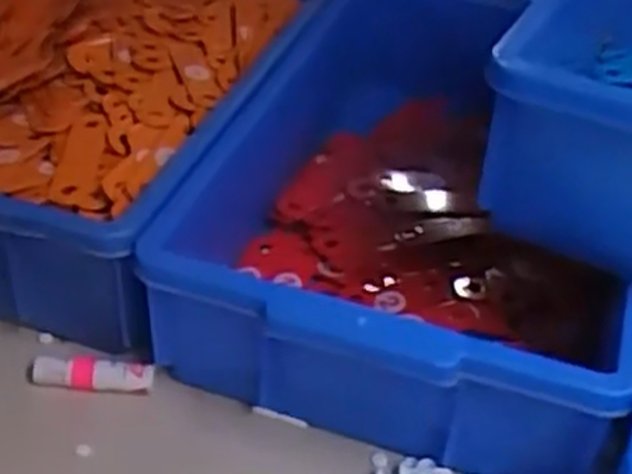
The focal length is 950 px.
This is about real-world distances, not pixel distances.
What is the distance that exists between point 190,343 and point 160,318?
20 millimetres

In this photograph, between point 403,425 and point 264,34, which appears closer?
point 403,425

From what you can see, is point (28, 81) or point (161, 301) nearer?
point (161, 301)

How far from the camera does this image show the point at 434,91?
0.799 meters

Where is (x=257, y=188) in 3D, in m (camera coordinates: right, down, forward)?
(-0.037, -0.031, 0.598)

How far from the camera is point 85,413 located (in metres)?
0.510

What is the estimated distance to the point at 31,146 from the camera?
0.593 metres

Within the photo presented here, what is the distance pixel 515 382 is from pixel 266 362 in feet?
0.396

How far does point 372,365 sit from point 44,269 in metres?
0.188

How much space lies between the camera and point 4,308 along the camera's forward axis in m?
0.547

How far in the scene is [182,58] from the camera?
0.669m

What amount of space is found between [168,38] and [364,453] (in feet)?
1.133

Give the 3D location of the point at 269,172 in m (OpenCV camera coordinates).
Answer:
(-0.030, -0.041, 0.610)

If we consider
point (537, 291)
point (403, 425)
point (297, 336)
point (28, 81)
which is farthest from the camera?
point (28, 81)

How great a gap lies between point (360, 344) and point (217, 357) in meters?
0.093

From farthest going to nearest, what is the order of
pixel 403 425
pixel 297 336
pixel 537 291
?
pixel 537 291 > pixel 403 425 > pixel 297 336

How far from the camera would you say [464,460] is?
0.482 meters

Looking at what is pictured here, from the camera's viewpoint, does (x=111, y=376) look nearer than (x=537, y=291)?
Yes

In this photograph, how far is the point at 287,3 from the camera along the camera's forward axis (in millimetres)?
756

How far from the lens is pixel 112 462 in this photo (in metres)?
0.487

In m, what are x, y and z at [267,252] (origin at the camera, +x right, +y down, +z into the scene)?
(-0.031, 0.010, 0.609)

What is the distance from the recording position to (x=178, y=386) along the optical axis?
0.529 meters

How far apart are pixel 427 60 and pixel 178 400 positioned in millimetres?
385
